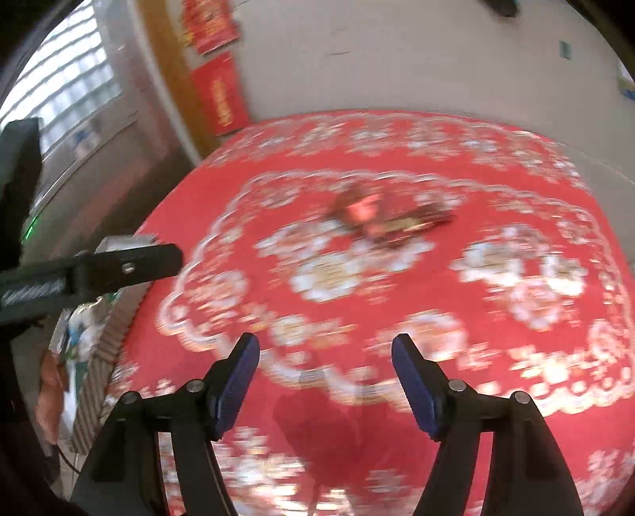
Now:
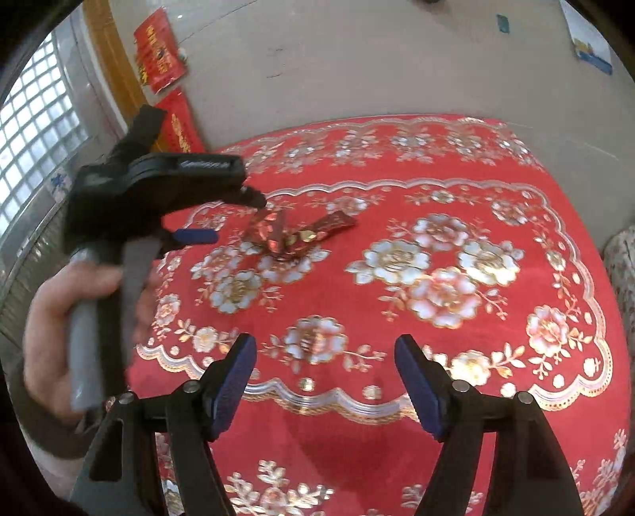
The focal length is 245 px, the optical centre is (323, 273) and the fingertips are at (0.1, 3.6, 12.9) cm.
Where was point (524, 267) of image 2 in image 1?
[587, 283]
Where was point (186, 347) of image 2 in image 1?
[264, 338]
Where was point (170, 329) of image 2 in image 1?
[235, 314]
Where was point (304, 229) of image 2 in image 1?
[402, 217]
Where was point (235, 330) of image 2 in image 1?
[336, 321]
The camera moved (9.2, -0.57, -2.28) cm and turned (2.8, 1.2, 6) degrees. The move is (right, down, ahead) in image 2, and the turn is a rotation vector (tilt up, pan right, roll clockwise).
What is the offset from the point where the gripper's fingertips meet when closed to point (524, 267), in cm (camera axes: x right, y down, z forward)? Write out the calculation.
Same point in image 1: (587, 283)
Lens distortion: too large to triangulate
Estimated depth ≈ 17.5 cm
Right of the camera ≈ 19.2 cm
Down from the camera ≈ -0.6 cm
From the fingertips = (right, down, depth) - fingertips = (19.2, -0.6, 17.5) - (0.1, 3.6, 12.9) = (19.1, -4.2, 4.6) cm
Between the fingers? no
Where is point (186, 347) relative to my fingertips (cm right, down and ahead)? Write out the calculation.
Same point in image 1: (264, 338)
Lens distortion: too large to triangulate
Estimated depth ≈ 21.5 cm
Right of the camera ≈ -14.2 cm
Down from the camera ≈ 7.7 cm
From the fingertips = (right, down, depth) - fingertips = (-14.2, 7.7, 21.5) - (0.1, 3.6, 12.9) = (-14.3, 4.1, 8.6) cm
Between the fingers? no
